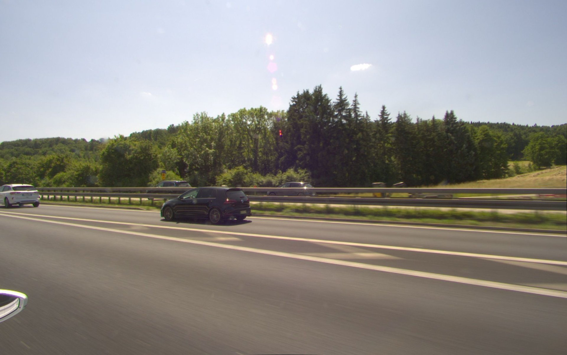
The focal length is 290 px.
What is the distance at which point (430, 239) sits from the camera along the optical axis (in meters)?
8.08

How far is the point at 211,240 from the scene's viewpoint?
8.02 meters

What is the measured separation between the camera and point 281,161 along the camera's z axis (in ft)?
206

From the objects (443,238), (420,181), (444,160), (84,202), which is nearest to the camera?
(443,238)

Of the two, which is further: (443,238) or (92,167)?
(92,167)

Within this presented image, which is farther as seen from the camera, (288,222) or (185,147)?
(185,147)

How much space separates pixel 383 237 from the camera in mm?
8344

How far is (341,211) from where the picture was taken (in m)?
14.0

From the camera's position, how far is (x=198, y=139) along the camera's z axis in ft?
215

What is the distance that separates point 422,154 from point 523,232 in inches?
2133

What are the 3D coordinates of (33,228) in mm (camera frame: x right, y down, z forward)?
(-8952, 1560, 10363)

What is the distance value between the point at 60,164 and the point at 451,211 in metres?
82.4

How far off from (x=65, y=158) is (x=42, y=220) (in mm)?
72776

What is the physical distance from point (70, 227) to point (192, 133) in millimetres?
53651

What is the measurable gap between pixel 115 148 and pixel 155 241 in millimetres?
50248

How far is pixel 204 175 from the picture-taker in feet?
233

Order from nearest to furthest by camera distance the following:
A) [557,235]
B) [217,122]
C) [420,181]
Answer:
[557,235] → [420,181] → [217,122]

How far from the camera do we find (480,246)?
7.18 meters

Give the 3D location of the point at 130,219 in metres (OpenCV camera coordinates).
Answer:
(-6.99, 1.59, 13.17)

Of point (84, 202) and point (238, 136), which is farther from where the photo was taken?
point (238, 136)

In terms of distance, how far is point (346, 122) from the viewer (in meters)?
54.9

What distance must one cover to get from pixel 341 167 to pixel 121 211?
131 ft

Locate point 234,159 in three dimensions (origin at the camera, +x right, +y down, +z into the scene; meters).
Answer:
(-12.79, -5.82, 75.17)
